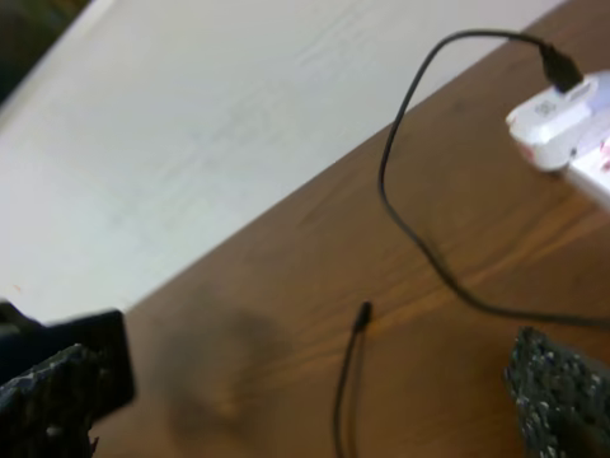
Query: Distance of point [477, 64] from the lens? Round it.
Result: The z-distance from the camera to point [477, 64] is 54 cm.
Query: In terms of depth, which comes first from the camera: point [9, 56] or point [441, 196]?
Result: Between point [9, 56] and point [441, 196], the one closer to the camera is point [441, 196].
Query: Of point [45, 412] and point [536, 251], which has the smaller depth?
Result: In the comparison between point [45, 412] and point [536, 251], the closer to the camera is point [45, 412].
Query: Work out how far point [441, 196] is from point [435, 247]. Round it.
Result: The distance from point [441, 196] to point [435, 247] is 7 cm.
